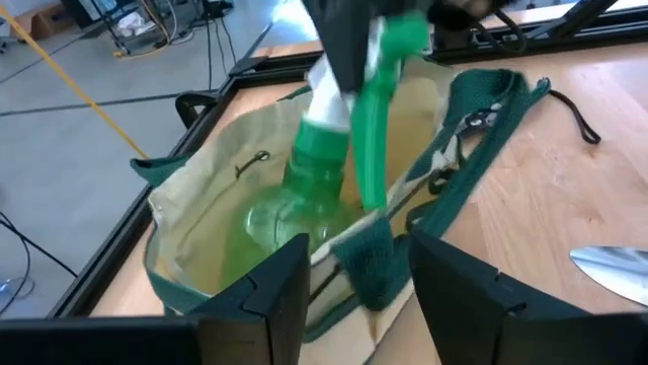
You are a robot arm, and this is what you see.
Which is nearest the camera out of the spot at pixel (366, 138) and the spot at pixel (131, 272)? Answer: spot at pixel (366, 138)
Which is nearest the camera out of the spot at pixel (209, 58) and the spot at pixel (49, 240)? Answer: spot at pixel (49, 240)
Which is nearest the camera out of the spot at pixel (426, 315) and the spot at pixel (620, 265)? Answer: spot at pixel (426, 315)
